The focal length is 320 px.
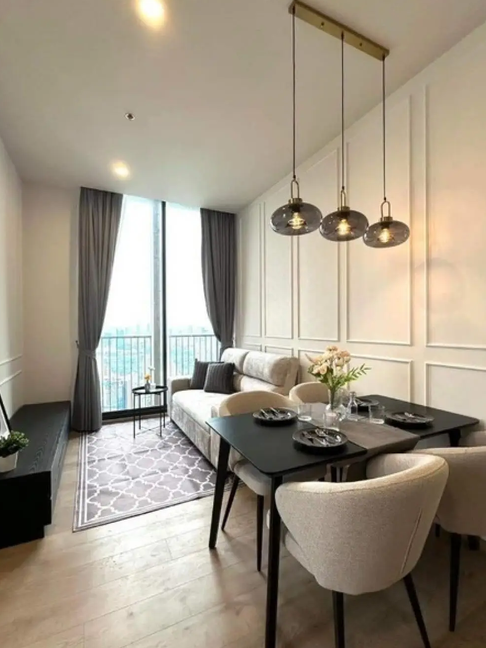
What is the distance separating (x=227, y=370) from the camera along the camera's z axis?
424cm

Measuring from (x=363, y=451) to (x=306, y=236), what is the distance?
8.60 ft

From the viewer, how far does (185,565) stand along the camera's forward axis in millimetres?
1889

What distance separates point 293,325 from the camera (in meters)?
3.79

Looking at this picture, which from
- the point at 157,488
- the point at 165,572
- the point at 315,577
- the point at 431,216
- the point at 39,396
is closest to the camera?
the point at 315,577

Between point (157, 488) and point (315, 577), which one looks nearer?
point (315, 577)

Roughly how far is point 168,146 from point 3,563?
357cm

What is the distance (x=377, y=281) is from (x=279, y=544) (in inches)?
83.8

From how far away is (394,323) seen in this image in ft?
8.27

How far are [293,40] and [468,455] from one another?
2.60 metres

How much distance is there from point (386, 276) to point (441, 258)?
464 mm

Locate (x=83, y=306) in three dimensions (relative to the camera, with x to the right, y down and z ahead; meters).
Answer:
(-2.13, -0.24, 4.42)

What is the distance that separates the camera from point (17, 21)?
1.99 metres

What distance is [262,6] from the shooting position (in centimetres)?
184

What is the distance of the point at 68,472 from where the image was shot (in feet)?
10.3

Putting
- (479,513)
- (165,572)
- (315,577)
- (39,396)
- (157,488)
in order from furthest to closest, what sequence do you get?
(39,396), (157,488), (165,572), (479,513), (315,577)

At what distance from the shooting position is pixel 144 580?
5.88 ft

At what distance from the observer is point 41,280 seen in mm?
4383

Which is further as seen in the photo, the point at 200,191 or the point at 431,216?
the point at 200,191

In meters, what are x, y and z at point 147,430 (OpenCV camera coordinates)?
(-1.27, 1.43, 4.33)

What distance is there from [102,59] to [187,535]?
3.27 m

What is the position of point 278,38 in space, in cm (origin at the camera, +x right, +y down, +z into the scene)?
(24, -182, 204)

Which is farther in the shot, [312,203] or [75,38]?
[312,203]
